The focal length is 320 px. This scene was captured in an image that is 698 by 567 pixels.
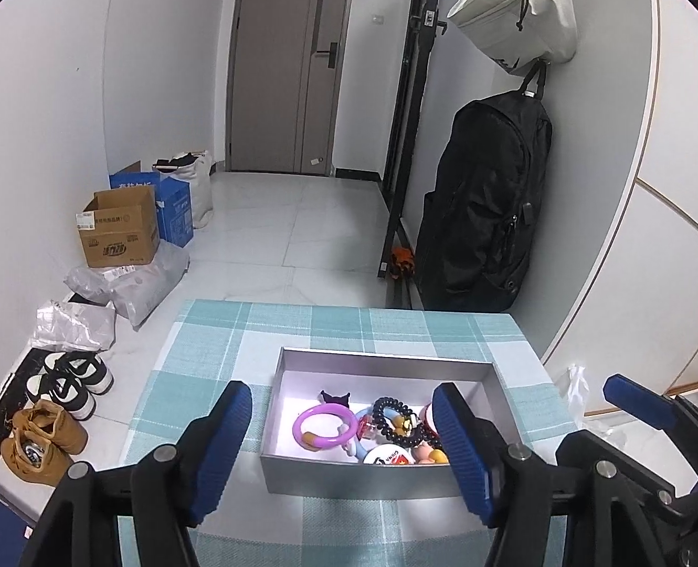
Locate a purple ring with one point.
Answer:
(324, 426)

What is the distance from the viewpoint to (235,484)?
0.637 ft

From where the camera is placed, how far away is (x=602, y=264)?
0.378 metres

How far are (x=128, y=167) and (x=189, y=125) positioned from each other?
763 millimetres

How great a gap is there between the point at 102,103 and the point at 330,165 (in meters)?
1.808

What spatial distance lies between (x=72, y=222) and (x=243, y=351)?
3.296 ft

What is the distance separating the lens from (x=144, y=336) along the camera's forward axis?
837 millimetres

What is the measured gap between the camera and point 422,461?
218mm

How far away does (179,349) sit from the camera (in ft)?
0.972

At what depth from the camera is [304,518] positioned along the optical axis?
0.182 meters

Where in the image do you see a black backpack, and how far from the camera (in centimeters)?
(487, 202), 47.3 centimeters

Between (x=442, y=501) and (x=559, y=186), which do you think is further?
(x=559, y=186)

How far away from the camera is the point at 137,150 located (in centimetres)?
116.8

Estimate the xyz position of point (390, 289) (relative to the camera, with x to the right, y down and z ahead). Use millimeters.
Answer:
(154, 20, 1192)

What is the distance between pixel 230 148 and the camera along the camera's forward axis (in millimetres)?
2286

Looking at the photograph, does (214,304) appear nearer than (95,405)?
Yes

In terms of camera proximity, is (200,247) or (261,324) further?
(200,247)

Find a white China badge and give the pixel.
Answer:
(387,457)

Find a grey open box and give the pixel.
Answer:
(356, 478)

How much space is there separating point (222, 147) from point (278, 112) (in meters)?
0.516

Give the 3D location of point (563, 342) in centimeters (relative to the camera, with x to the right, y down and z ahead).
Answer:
(37.4, 9.5, 46.4)
